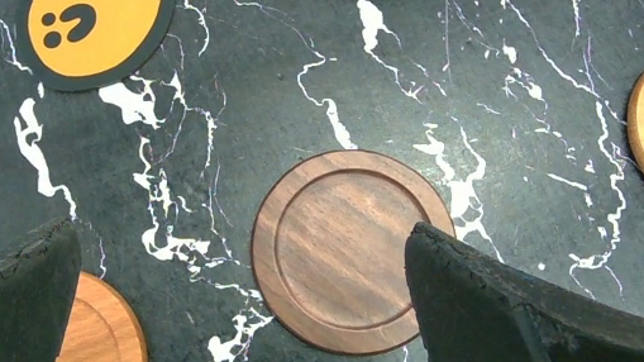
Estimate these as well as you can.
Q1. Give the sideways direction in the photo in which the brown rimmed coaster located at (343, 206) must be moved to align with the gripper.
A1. left

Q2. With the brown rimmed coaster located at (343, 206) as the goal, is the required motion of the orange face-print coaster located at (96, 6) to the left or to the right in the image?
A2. right

